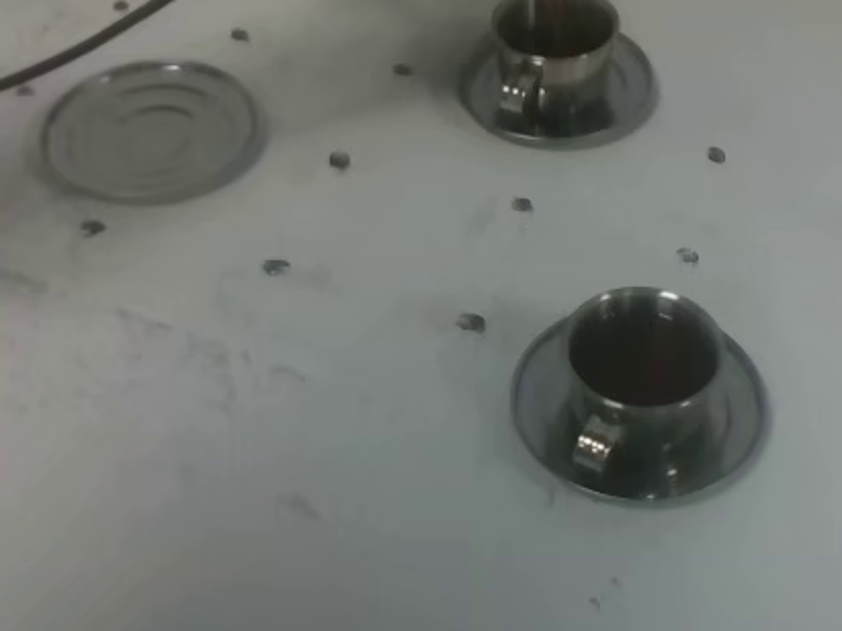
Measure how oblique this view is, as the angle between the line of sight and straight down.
45 deg
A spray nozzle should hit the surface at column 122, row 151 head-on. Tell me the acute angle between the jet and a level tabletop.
90 deg
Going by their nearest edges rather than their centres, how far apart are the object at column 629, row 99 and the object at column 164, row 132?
92 millimetres
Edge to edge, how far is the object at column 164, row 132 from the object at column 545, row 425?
170 millimetres
